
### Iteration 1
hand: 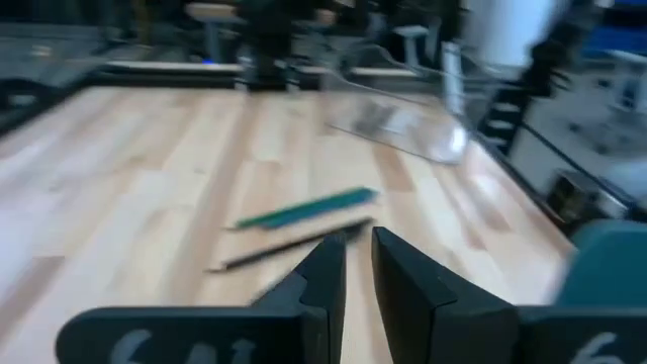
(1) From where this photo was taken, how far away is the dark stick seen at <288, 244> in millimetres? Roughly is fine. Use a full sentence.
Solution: The camera sees the dark stick seen at <288, 244> at a depth of 329 mm.

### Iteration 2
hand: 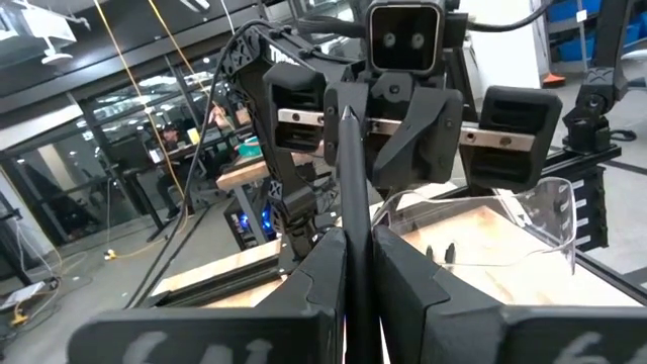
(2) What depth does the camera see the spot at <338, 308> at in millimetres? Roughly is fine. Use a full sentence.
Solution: Looking through the camera, the spot at <338, 308> is about 69 mm away.
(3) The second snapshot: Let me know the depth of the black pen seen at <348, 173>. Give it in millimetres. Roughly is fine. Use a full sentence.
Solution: The range from the camera to the black pen seen at <348, 173> is 120 mm.

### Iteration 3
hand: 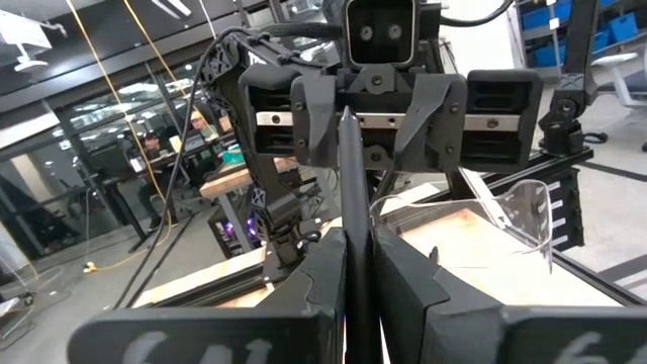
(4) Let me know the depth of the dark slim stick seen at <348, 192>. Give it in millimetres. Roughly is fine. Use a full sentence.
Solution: The camera is separated from the dark slim stick seen at <348, 192> by 110 mm.
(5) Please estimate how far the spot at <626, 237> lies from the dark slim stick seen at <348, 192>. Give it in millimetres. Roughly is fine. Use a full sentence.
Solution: Going straight from the spot at <626, 237> to the dark slim stick seen at <348, 192> covers 2039 mm.
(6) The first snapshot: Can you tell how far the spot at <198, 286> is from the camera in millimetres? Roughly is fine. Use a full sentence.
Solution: From the look of it, the spot at <198, 286> is 282 mm from the camera.
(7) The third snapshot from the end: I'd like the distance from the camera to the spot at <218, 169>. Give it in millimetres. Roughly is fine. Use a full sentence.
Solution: From the lens, the spot at <218, 169> is about 437 mm away.

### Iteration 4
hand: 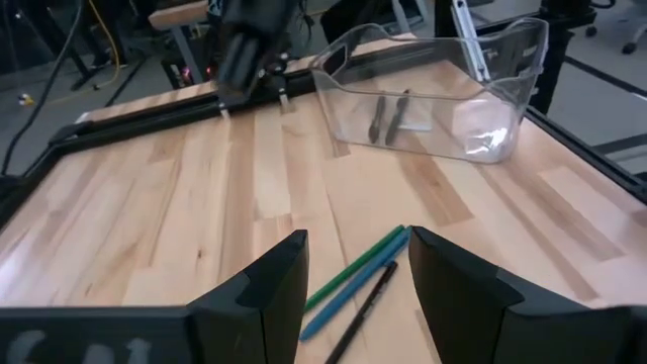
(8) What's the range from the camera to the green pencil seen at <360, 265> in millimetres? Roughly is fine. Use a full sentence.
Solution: The estimated depth of the green pencil seen at <360, 265> from the camera is 300 mm.
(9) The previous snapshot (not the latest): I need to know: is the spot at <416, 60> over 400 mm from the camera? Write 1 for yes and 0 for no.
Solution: 0
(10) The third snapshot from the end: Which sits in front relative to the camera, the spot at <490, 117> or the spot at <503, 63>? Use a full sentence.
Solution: Depth-wise, of the spot at <490, 117> and the spot at <503, 63>, the nearer is the spot at <490, 117>.
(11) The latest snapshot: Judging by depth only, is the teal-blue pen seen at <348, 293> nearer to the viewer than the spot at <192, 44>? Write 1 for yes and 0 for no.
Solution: 1
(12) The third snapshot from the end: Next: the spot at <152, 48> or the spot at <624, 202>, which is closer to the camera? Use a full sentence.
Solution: Looking at the spot at <152, 48> and the spot at <624, 202>, the camera sits closer to the spot at <624, 202>.
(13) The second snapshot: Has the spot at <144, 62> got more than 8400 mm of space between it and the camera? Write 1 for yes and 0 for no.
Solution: 0
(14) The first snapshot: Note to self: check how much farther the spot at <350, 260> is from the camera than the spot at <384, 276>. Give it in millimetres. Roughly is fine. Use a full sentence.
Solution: Depth-wise, the spot at <350, 260> exceeds the spot at <384, 276> by 230 mm.
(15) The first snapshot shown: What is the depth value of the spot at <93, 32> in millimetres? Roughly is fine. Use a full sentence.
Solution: The z-distance from the camera to the spot at <93, 32> is 4023 mm.
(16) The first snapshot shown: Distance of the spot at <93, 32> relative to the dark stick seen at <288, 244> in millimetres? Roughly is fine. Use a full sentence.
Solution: In the real scene, the dark stick seen at <288, 244> and the spot at <93, 32> are separated by 5064 mm, point to point.
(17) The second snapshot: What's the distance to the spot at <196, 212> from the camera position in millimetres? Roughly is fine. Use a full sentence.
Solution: The estimated depth of the spot at <196, 212> from the camera is 4556 mm.
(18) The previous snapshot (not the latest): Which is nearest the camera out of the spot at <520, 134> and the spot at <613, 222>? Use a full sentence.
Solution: In the depth comparison of the spot at <520, 134> and the spot at <613, 222>, the closer one is the spot at <520, 134>.
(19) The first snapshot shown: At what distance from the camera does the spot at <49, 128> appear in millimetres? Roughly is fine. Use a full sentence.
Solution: The distance from the camera to the spot at <49, 128> is 504 mm.
